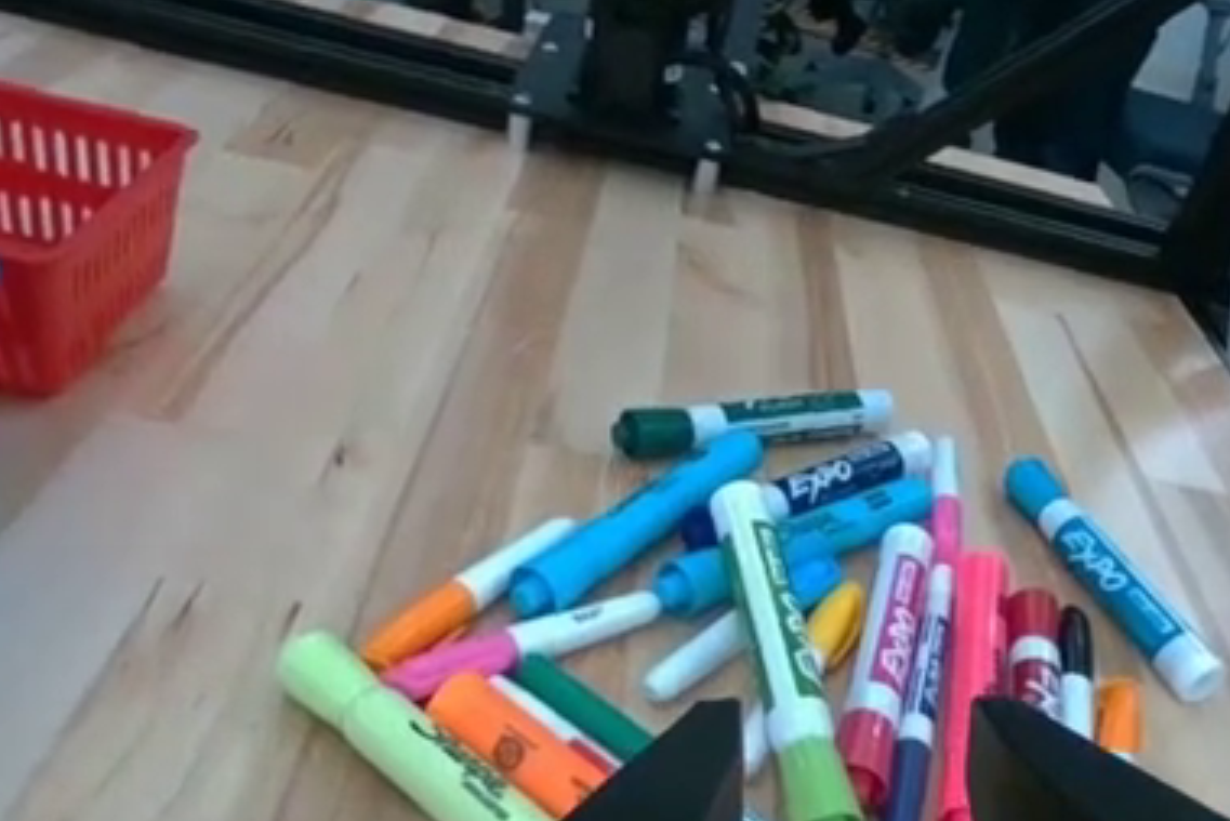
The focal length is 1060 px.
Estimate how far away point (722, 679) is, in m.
0.311
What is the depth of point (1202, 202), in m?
0.630
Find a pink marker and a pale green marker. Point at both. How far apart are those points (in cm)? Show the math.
Pink marker: pixel (602, 621), depth ≈ 30.6 cm
Pale green marker: pixel (822, 816), depth ≈ 25.8 cm
Offset across the image ≈ 7.6 cm
Depth offset = 30.6 - 25.8 = 4.8 cm
Straight-line distance = √(offset across the image² + depth offset²) = √(7.6² + 4.8²) = 9.0 cm
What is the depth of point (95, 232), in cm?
31.6
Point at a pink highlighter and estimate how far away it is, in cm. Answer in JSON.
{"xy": [981, 569], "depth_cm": 35.9}
